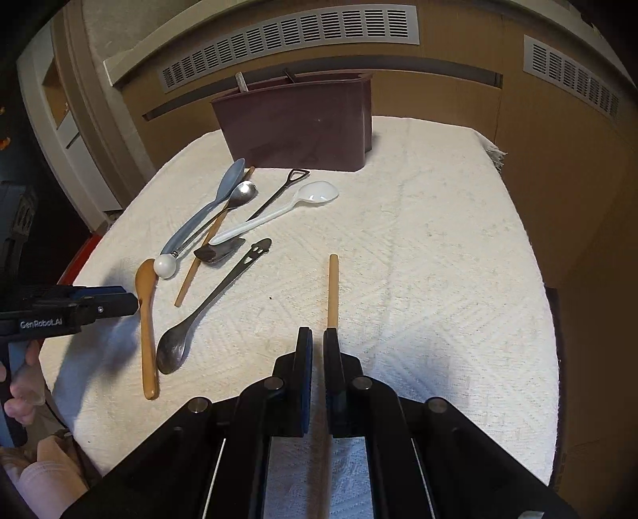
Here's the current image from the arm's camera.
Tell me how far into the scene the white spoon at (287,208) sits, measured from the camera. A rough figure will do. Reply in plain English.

The distance from the camera to the white spoon at (287,208) is 22 centimetres.

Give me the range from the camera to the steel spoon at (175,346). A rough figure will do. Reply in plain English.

The steel spoon at (175,346) appears at a camera distance of 15 centimetres.

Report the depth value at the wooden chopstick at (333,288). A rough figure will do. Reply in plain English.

The wooden chopstick at (333,288) lies at roughly 16 centimetres from the camera.

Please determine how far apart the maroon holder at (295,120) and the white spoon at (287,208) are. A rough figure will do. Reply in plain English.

The segment joining the maroon holder at (295,120) and the white spoon at (287,208) has a length of 10 centimetres.

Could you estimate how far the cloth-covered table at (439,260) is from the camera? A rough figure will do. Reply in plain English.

The camera sees the cloth-covered table at (439,260) at a depth of 16 centimetres.

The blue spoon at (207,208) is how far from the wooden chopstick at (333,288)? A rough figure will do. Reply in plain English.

The wooden chopstick at (333,288) and the blue spoon at (207,208) sit about 18 centimetres from each other.

